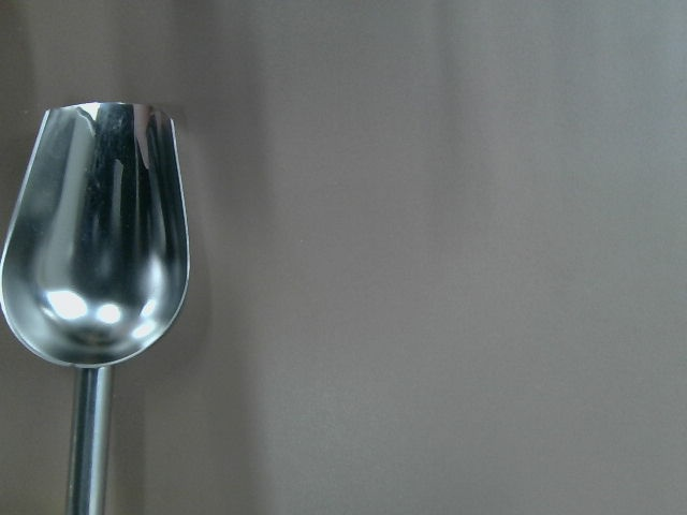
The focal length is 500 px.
The camera's distance to the spot at pixel 589,159 is greater than its distance to the spot at pixel 82,451 by 4 centimetres.
The estimated depth of the spot at pixel 97,350 from the camera is 25 centimetres.
The direct distance between the spot at pixel 526,243 and the spot at pixel 82,451 works out to 27 centimetres.
The distance from the spot at pixel 589,159 to the spot at pixel 348,170 is 14 centimetres.
The estimated depth of the spot at pixel 16,97 from the camera is 28 centimetres.
